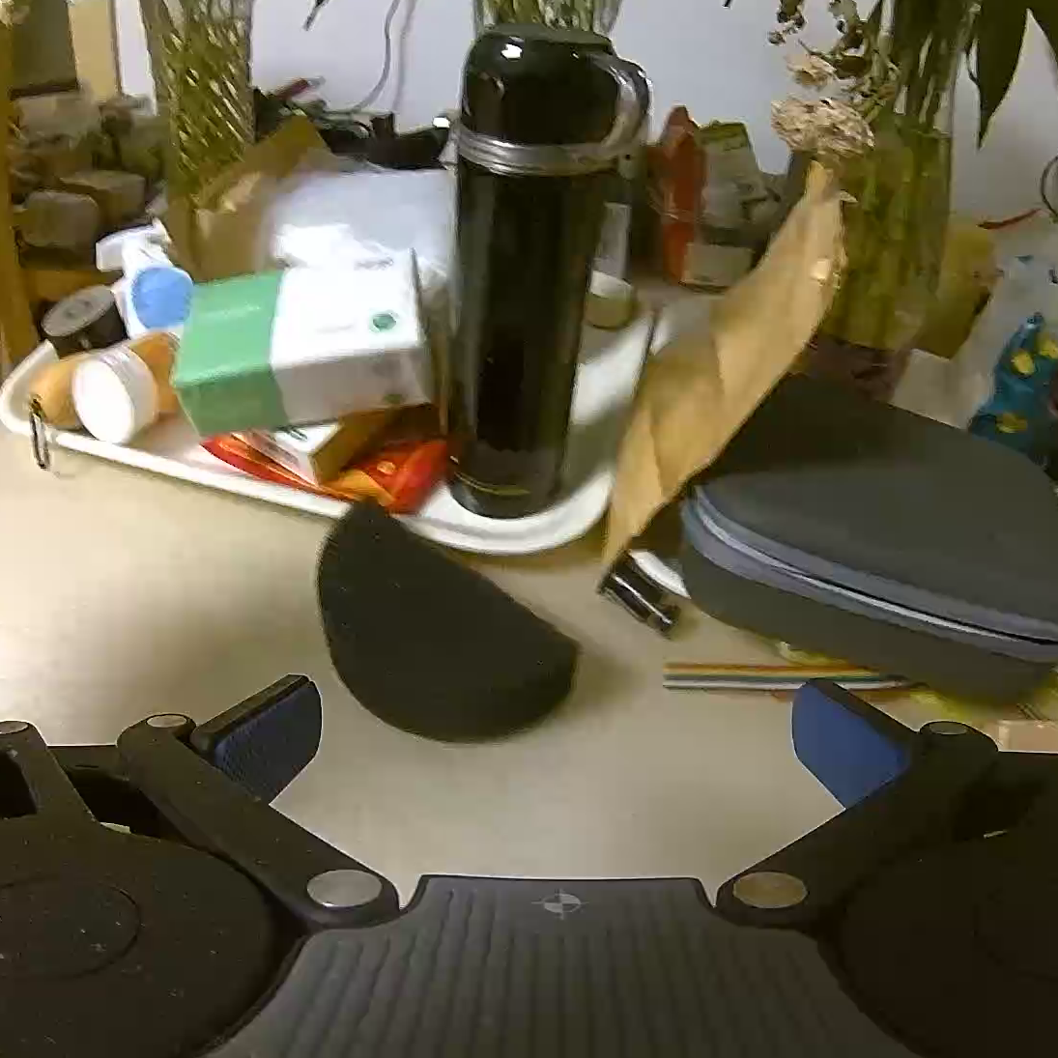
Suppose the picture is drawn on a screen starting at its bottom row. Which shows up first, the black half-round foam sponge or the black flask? the black half-round foam sponge
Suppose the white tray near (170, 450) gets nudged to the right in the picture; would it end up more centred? yes
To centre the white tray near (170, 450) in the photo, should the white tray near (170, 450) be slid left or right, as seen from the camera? right
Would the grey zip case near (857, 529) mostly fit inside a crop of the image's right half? yes
